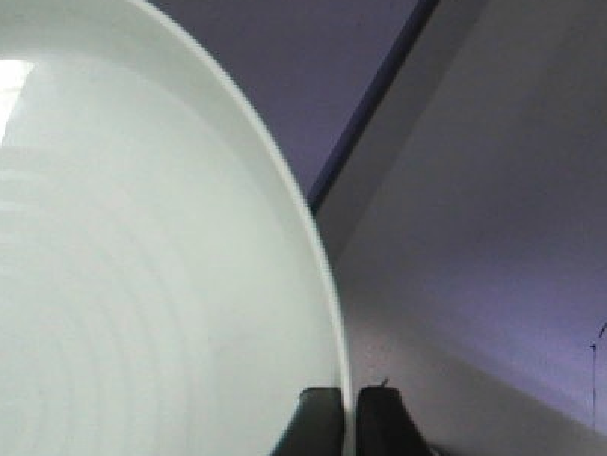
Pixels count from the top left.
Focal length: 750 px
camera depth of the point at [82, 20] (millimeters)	178
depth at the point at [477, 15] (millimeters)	1226
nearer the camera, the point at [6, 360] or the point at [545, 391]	point at [6, 360]
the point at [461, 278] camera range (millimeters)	993
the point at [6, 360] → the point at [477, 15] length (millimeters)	1167
